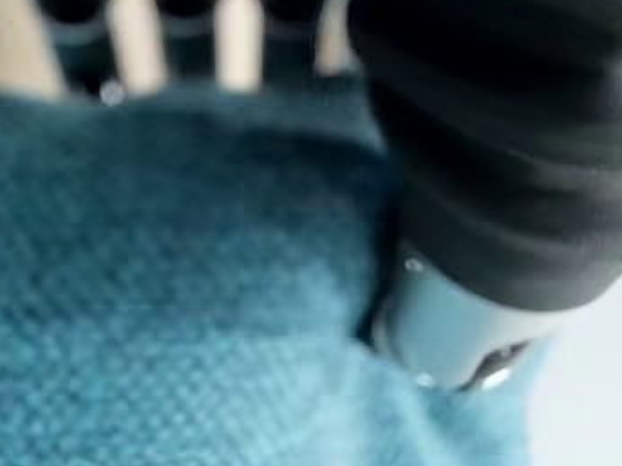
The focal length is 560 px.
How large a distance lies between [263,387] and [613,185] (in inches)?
2.11

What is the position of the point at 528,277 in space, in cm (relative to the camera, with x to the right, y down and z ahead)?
(2.7, 0.5, 7.3)

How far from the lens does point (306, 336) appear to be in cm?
8.7

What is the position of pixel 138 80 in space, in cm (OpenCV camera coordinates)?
(-3.9, -3.5, 12.6)

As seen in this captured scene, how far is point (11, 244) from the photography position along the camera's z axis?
0.08 meters

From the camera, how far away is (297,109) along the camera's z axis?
101mm

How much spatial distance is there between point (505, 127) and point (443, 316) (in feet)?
0.11

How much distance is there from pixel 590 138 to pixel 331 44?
63mm

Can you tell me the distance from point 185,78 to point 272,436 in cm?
7.5

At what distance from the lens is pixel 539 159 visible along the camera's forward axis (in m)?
0.07

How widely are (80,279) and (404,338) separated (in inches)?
2.04

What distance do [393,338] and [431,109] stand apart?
0.04m

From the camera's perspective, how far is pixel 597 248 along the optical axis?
7.2 centimetres

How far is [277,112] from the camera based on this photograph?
9.8 cm

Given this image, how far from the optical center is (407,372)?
0.333ft

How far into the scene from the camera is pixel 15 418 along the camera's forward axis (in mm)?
73

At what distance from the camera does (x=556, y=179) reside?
0.07 metres

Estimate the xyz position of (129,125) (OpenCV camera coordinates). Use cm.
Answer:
(-3.0, -1.8, 9.1)
